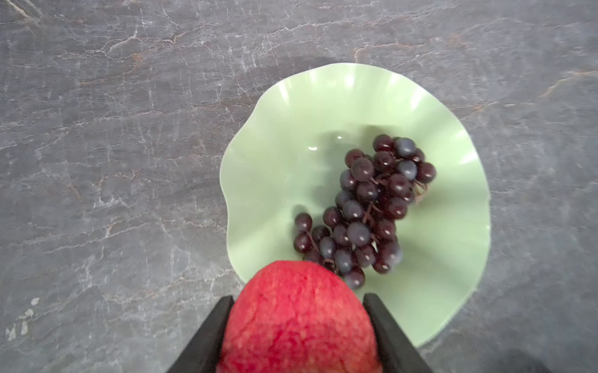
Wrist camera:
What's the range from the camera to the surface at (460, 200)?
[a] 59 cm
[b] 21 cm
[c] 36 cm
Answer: [b] 21 cm
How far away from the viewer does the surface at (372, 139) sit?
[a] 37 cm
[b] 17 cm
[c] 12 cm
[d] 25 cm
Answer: [d] 25 cm
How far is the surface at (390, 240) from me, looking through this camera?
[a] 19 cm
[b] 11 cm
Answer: [a] 19 cm
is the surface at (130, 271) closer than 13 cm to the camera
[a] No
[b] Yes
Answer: [a] No
